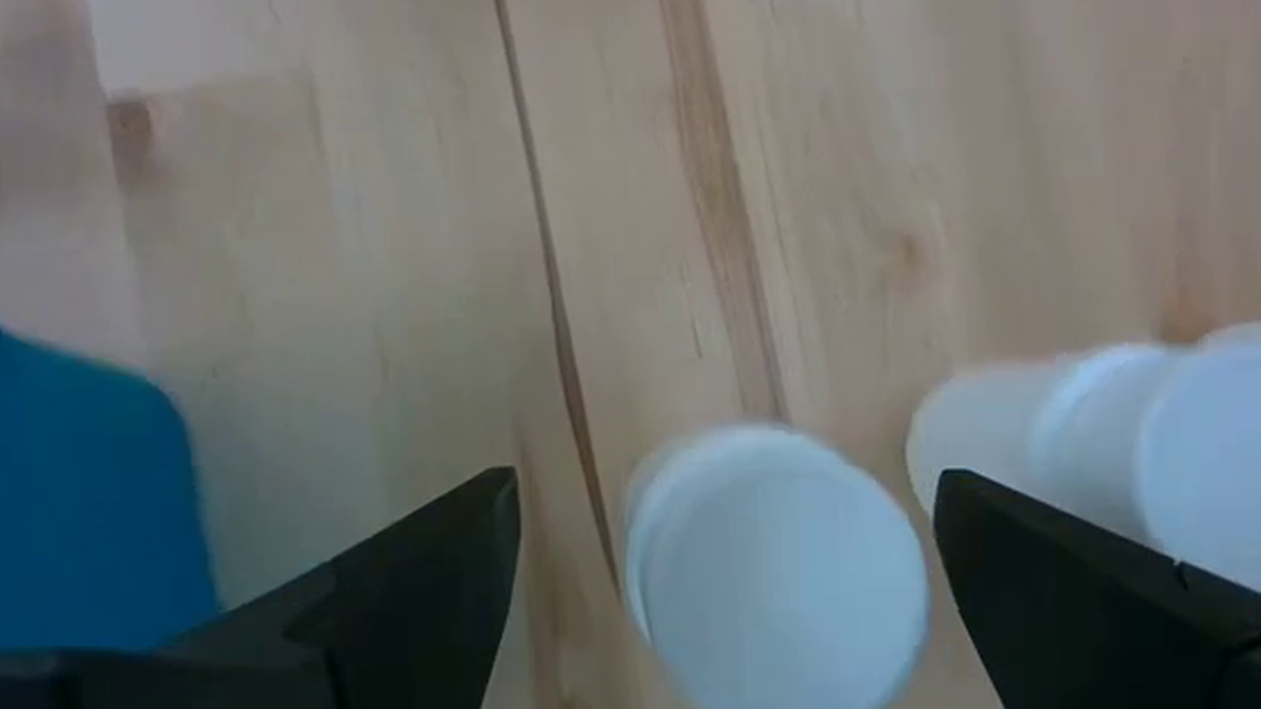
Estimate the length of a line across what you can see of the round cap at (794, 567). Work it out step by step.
Actual size: about 3.6 cm
Edge pixels: (659, 652), (896, 504)
Size in the image = sqrt((896 - 659)^2 + (652 - 504)^2) = 279 px
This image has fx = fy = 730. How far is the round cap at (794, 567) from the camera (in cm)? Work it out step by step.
Distance = focal length * actual size / size in the image = 730 * 3.6 / 279 = 9.4 cm
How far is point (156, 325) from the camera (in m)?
0.16
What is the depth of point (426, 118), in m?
0.17
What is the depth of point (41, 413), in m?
0.11
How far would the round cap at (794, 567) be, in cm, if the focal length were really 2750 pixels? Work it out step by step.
Distance = focal length * actual size / size in the image = 2750 * 3.6 / 279 = 35.5 cm
